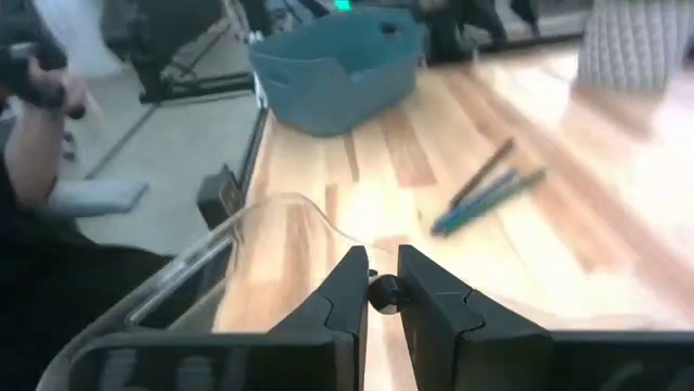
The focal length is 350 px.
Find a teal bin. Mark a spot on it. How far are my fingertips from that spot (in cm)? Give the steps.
Where the fingertips would meet: at (383, 257), depth ≈ 10.9 cm
Teal bin: at (336, 66), depth ≈ 45.2 cm
Ahead = object depth - fingertip depth = 45.2 - 10.9 = 34.3 cm
Right of the fingertips ≈ -2.6 cm
Down from the fingertips ≈ -18.6 cm
Distance = √(ahead² + right² + down²) = √(34.3² + (-2.6)² + (-18.6)²) = 39.1 cm
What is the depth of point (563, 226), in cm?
35.3
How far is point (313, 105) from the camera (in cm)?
48.6
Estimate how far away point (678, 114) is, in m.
0.509
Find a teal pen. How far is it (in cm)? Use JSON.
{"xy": [468, 212], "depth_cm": 37.8}
